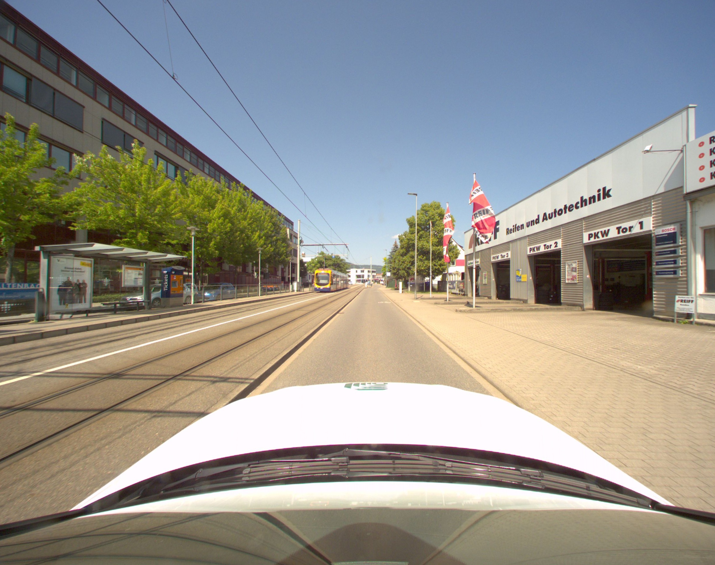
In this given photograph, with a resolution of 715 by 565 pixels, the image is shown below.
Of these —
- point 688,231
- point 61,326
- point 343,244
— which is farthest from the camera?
point 343,244

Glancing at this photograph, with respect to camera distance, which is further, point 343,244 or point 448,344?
point 343,244

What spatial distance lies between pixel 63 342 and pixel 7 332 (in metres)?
1.41

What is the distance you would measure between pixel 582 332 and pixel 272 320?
9610 millimetres

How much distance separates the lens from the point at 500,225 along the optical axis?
20.5m

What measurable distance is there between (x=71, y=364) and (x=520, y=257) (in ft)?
67.2

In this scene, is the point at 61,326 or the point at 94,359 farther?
the point at 61,326

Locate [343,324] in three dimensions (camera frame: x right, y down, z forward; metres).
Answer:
(-0.68, 1.56, 9.80)

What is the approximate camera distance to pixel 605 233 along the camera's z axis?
11.2 m

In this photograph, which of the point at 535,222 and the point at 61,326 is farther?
the point at 535,222

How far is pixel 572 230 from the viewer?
13176 millimetres

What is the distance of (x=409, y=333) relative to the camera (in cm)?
783

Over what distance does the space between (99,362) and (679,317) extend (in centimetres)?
1478

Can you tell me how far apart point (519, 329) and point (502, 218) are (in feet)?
49.0

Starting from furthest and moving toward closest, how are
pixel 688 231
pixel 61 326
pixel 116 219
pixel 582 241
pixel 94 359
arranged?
pixel 116 219
pixel 582 241
pixel 688 231
pixel 61 326
pixel 94 359

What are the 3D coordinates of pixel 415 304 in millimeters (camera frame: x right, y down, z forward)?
(3353, 1508, 16967)

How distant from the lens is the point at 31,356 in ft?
16.2

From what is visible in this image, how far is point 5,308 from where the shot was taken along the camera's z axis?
857 centimetres

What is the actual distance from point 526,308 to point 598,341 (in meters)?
6.95

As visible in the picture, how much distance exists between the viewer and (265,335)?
22.9 ft

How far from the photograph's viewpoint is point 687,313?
8274 mm

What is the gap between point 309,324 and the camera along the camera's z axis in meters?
9.04

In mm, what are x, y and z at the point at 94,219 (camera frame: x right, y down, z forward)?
(-17227, -3907, 17175)
